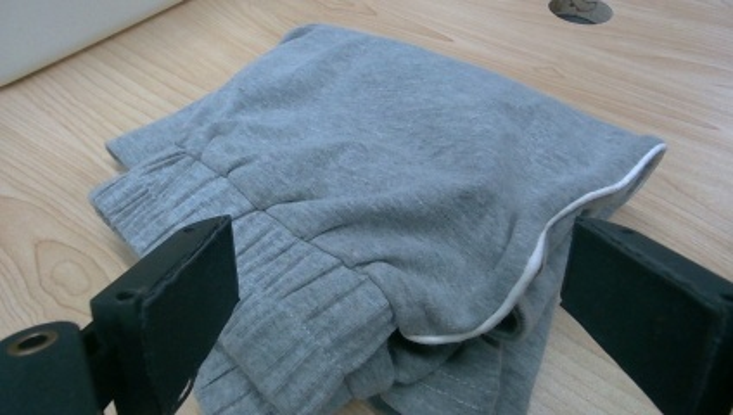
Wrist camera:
Q1. The surface at (351, 319) — depth, in cm? Reply in plain English.
A1. The photo places the surface at (351, 319) at a depth of 11.0 centimeters.

Q2. Which is at a greater distance from the camera, the surface at (633, 384) or the surface at (424, 322)? Reply in plain English.
A2. Of the surface at (633, 384) and the surface at (424, 322), the camera is farther from the surface at (633, 384).

Q3. The surface at (405, 374) to the surface at (101, 51), how far, in cm? Reply in plain English.
A3. The estimated distance from the surface at (101, 51) to the surface at (405, 374) is 32.7 centimeters.

Q4. How far from the camera would you say the surface at (675, 286) is, in cm? Reply in plain English.
A4. The distance between the lens and the surface at (675, 286) is 6.2 centimeters.

